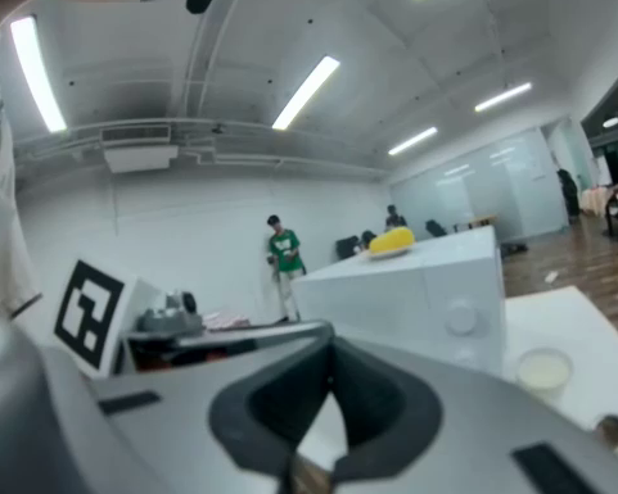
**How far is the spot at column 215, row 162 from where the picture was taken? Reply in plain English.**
Estimated at 274 cm.

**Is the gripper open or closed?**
It appears closed.

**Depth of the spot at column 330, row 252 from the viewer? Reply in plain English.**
420 cm.

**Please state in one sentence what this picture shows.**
The picture shows a wide-angle view past a gripper into a large white-walled room, with a yellow object on top of a white box-like structure and a person in a green top standing in the background.

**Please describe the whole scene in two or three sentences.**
A grey and black gripper occupies the foreground of a spacious indoor room with white walls and bright strip lights on the ceiling. A yellow object rests on a white box-like structure, and a black-and-white square marker is visible on the left. A person in a green top stands near the far wall, and a glass partition and a wooden floor can be seen on the right.

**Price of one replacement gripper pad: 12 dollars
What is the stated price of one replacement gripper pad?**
The stated price of one replacement gripper pad is 12 dollars.

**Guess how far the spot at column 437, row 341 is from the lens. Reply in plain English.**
Estimated at 23 cm.

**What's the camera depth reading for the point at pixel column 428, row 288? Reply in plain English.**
I'd say 23 cm.

